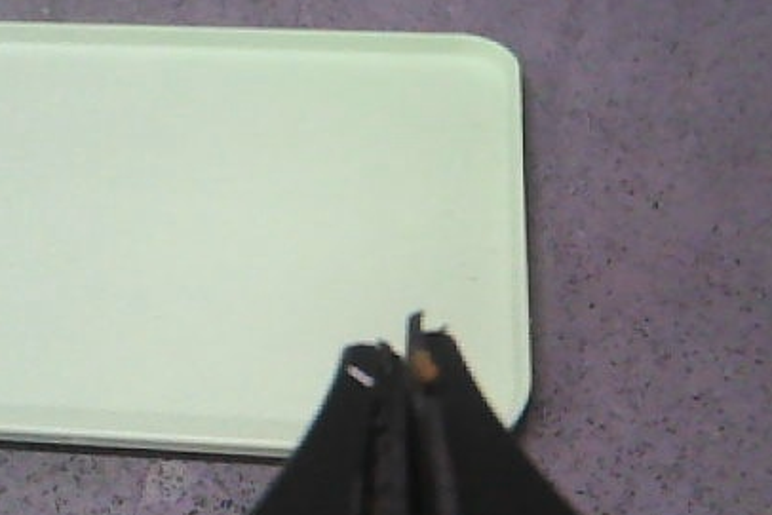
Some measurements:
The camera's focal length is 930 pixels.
the tray at [120, 236] approach-axis distance ahead of gripper = 26.6 centimeters
side shift to align with the tray at [120, 236] = 11.8 centimeters left
